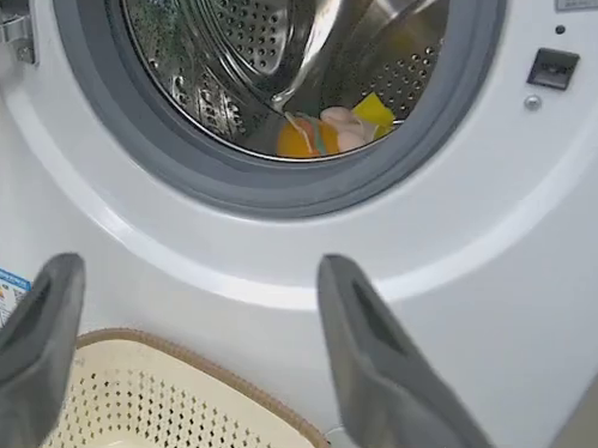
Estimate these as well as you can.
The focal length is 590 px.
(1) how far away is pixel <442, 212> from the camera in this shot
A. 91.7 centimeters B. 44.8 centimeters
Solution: B.
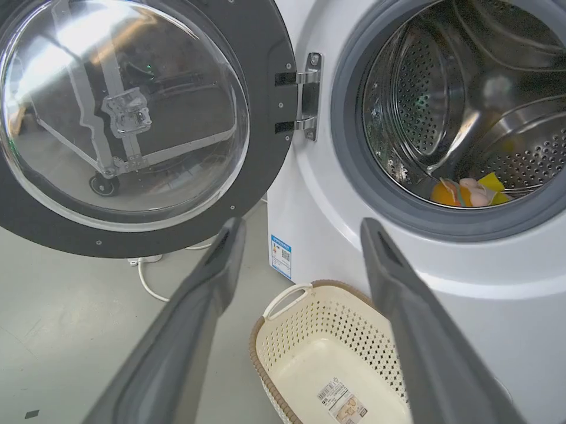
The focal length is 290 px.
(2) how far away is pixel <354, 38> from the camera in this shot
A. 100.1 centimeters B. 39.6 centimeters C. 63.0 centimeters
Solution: B.
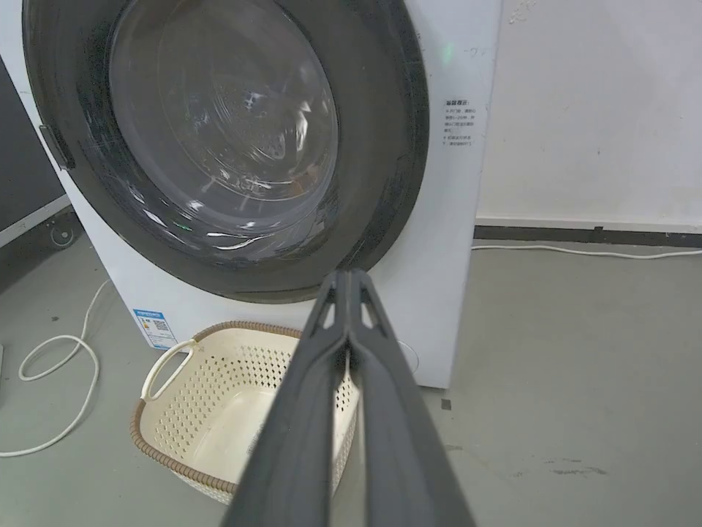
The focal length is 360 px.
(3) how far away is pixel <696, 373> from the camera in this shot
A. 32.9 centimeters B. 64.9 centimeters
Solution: B.
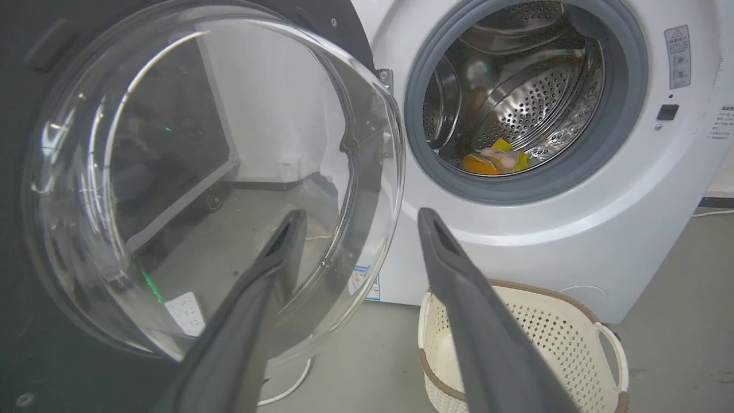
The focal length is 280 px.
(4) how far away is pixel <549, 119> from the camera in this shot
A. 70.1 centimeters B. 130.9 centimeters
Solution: A.
